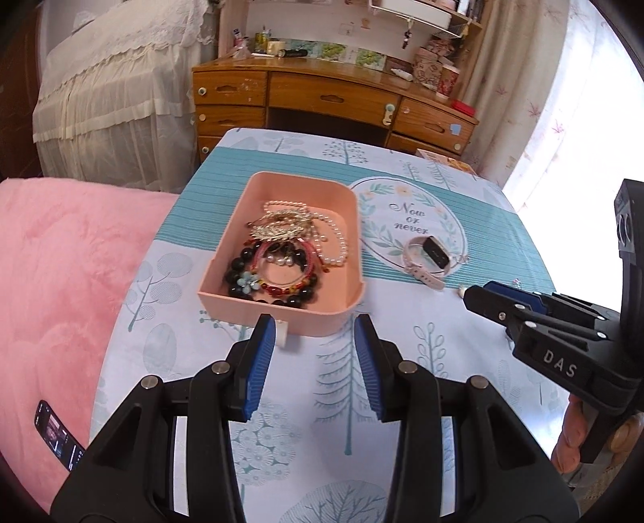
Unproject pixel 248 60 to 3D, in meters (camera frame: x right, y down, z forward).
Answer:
(-0.305, -0.871, 0.844)

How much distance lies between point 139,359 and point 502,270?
1.619ft

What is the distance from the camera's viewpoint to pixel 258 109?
88.0 centimetres

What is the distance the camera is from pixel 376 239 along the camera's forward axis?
31.3cm

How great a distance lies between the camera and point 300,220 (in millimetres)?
299

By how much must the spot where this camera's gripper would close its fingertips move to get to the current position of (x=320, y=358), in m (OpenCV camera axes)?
(0.005, 0.061, 0.078)

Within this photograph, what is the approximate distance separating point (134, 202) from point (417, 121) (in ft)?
3.290

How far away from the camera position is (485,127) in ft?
2.556

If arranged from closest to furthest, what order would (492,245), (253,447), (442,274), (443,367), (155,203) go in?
(253,447), (443,367), (442,274), (492,245), (155,203)

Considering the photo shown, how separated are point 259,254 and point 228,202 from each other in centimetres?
11.8

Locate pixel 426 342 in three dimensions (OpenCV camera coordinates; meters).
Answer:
(0.116, 0.095, 0.229)

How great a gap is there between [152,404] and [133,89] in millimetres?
1252

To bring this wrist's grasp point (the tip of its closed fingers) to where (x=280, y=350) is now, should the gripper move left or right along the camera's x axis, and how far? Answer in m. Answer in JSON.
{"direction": "left", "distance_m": 0.031}

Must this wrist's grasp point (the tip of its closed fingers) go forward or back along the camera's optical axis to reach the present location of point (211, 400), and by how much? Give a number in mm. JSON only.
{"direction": "back", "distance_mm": 71}

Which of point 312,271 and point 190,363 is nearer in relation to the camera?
point 190,363

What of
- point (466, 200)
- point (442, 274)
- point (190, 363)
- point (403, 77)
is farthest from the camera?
point (403, 77)

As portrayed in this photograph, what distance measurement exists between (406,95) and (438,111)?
5.73 inches

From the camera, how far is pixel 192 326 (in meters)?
0.208

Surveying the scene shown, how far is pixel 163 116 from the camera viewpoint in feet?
2.683

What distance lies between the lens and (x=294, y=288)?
0.232 metres

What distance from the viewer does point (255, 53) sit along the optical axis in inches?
38.19

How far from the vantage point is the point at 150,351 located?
18.2 centimetres

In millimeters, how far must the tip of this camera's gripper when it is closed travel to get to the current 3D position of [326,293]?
122

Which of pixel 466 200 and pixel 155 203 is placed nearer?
pixel 466 200

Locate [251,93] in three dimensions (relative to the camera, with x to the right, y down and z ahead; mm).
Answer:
(-257, -639, 825)

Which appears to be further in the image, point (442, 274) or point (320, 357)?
point (442, 274)

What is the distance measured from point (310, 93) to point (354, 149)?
0.545m
